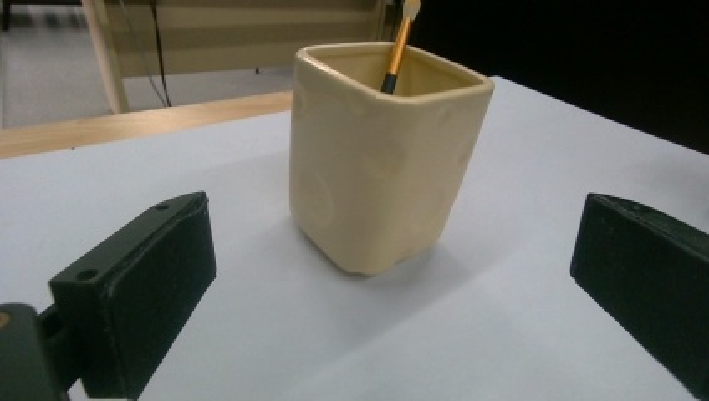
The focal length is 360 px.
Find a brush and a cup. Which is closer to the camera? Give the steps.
Brush: pixel (398, 47), depth ≈ 21.8 cm
Cup: pixel (380, 159), depth ≈ 16.2 cm
Compare the depths: 16.2 < 21.8
Closer to the camera: cup
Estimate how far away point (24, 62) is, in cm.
220.9
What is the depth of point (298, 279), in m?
0.209
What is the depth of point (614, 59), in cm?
93.5
